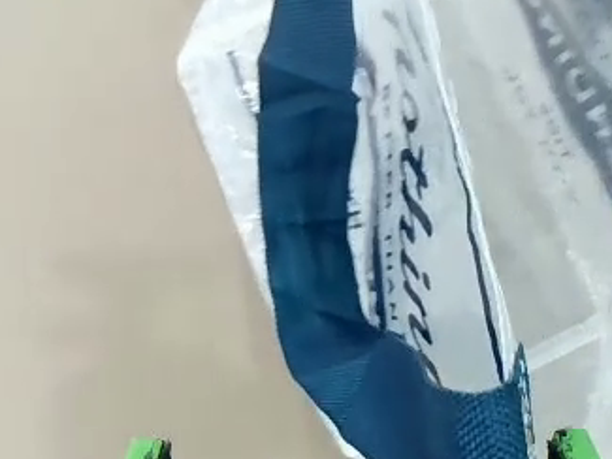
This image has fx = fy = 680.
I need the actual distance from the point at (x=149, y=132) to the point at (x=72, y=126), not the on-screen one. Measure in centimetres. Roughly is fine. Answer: Around 5cm.
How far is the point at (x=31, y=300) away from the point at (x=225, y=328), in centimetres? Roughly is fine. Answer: I get 11cm.
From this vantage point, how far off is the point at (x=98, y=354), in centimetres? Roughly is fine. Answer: Roughly 36cm from the viewpoint.
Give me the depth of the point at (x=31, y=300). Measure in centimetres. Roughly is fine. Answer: The point at (x=31, y=300) sits about 36cm away.
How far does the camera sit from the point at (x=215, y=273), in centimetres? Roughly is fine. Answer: Roughly 37cm.
